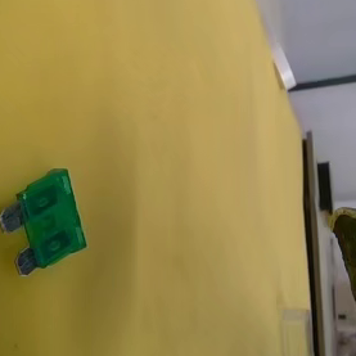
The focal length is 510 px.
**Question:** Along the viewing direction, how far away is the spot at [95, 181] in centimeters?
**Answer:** 14.4

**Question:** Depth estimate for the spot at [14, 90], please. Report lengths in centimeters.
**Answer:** 11.4

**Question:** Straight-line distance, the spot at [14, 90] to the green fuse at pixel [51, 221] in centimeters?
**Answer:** 3.3

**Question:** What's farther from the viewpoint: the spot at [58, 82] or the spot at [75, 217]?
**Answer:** spot at [58, 82]

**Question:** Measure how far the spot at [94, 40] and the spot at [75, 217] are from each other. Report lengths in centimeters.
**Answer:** 7.0

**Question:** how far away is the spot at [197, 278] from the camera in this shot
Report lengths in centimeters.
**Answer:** 22.3

